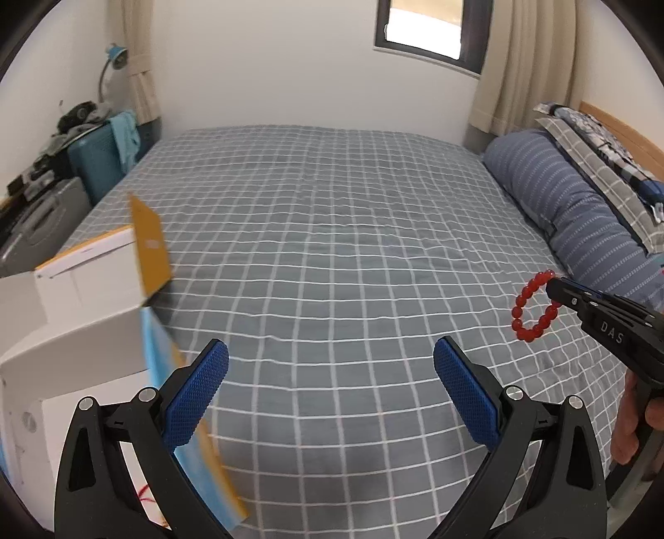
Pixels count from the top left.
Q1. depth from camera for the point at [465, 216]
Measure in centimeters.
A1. around 64.1 centimeters

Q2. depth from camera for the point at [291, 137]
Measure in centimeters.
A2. around 87.3 centimeters

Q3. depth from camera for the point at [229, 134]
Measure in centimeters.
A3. around 86.8 centimeters

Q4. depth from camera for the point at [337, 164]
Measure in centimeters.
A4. around 78.3 centimeters

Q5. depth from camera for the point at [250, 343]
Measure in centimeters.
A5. around 32.5 centimeters

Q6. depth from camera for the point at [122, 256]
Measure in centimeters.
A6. around 35.7 centimeters

